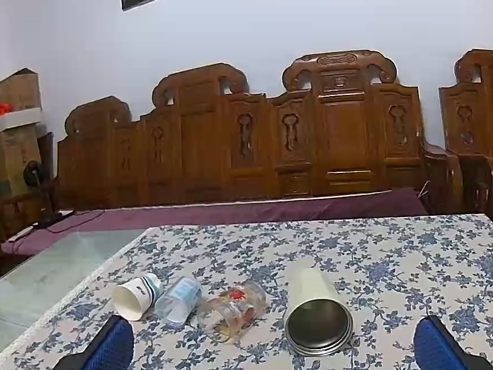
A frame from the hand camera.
Give me the width of the white paper cup, please. Answer in cm. Return JSON.
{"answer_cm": 6.5}
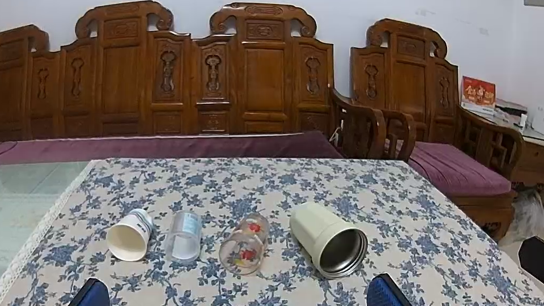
Give me the width of the cream steel tumbler, please. Answer in cm. Return JSON.
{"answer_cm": 8.2}
